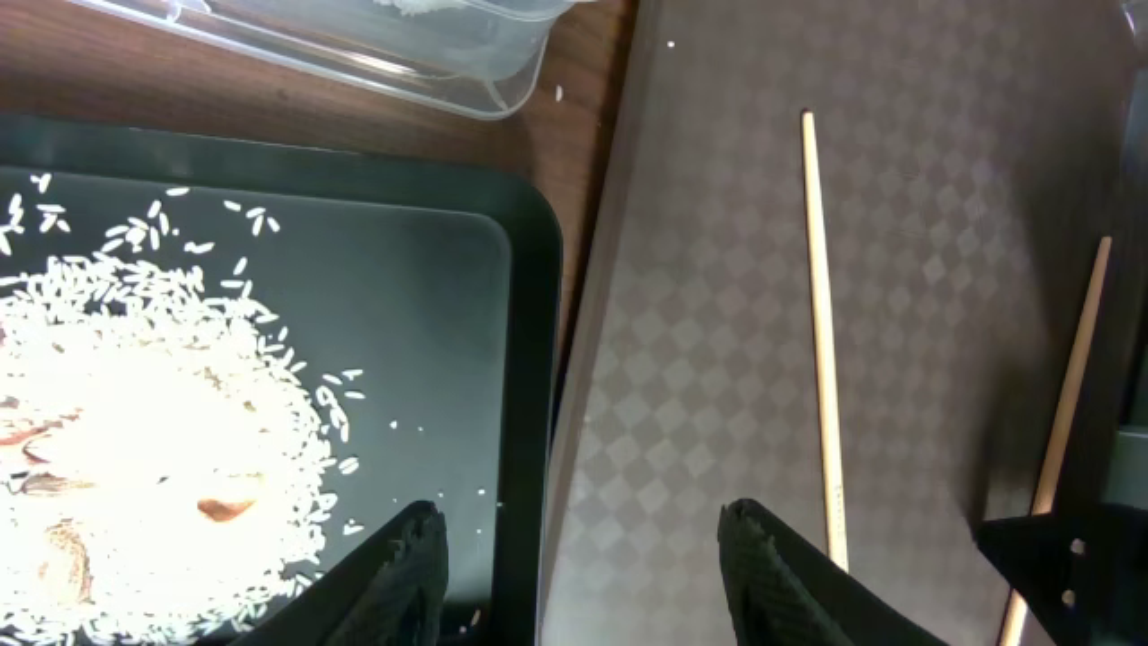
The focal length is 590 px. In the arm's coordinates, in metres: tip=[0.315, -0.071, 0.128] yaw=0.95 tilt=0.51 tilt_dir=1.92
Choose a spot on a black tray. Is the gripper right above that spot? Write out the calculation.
Black tray: at (408, 270)
Where the gripper would land: (471, 397)
Offset right in the image: about -0.023 m
Offset up in the image: about 0.048 m
Image right, in the arm's axes = (cos(yaw), sin(yaw)) = (cos(0.95), sin(0.95)) = (0.582, 0.813)
Image up, in the arm's axes = (-sin(yaw), cos(yaw)) = (-0.813, 0.582)
Move = offset right * image right + offset up * image up = -0.023 * (0.582, 0.813) + 0.048 * (-0.813, 0.582) = (-0.052, 0.009) m
Target = tip + move = (0.315, -0.071) + (-0.052, 0.009) = (0.263, -0.062) m
Distance to move = sqrt((-0.052)^2 + 0.009^2) = 0.053 m
Lined up (within 0.02 m)? 0.053 >= 0.02, so no
